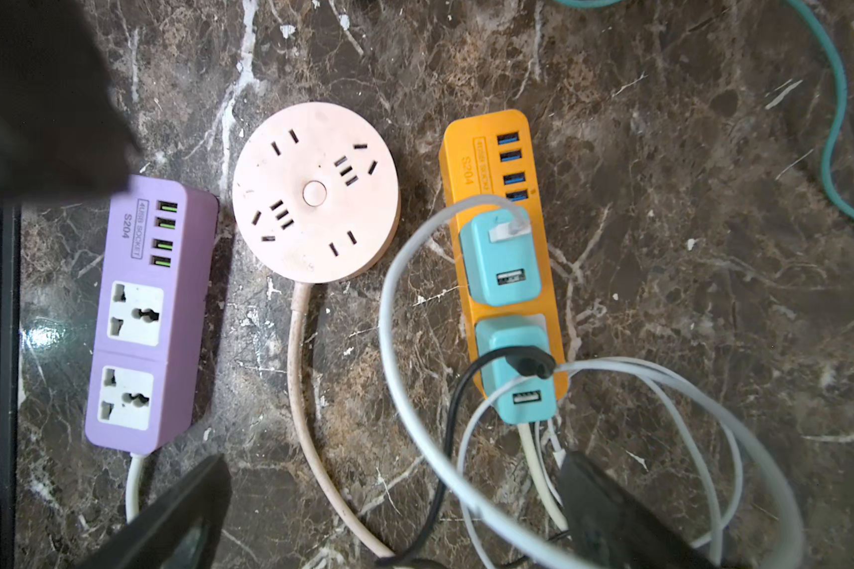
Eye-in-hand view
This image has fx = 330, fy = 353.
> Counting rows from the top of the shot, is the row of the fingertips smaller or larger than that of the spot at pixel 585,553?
smaller
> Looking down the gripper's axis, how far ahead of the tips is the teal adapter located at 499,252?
about 7.5 cm
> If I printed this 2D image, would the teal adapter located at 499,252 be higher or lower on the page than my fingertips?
higher
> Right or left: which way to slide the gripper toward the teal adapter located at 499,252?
right
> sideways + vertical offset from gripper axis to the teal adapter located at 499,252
right: 4.8 cm, up: 3.1 cm
